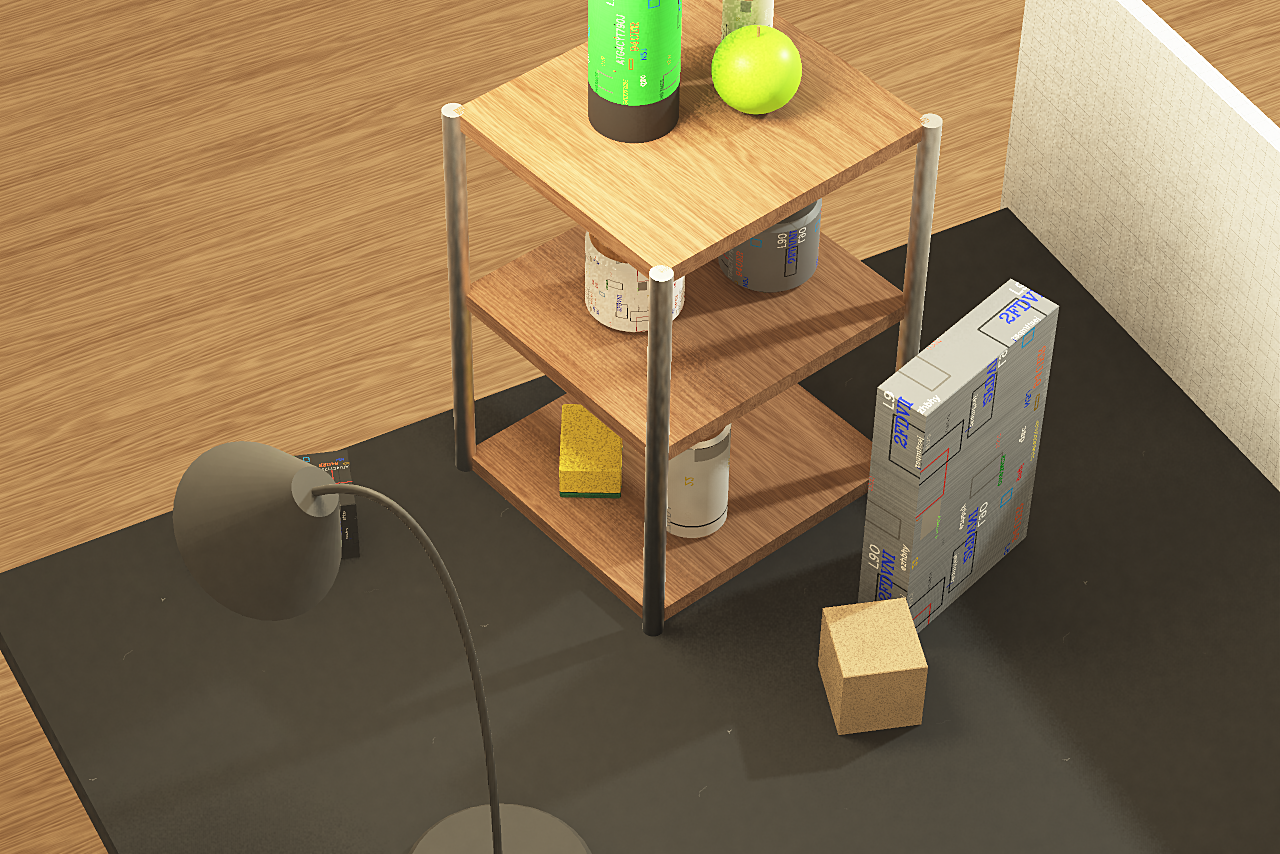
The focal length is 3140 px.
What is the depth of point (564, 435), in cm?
286.5
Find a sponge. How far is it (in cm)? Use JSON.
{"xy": [588, 456], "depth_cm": 284.6}
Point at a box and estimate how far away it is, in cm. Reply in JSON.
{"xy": [957, 454], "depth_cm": 264.4}
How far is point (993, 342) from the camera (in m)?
2.62
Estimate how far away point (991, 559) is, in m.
2.82
